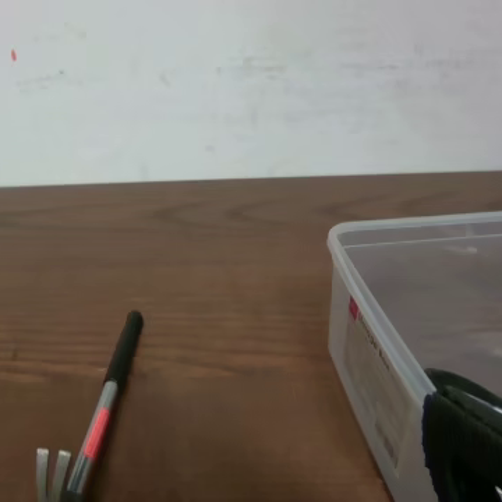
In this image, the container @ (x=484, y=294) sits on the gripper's right.
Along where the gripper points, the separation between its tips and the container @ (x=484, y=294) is 23.5 centimetres.
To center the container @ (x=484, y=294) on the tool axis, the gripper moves 22.5 centimetres to the right and 11.5 centimetres down.
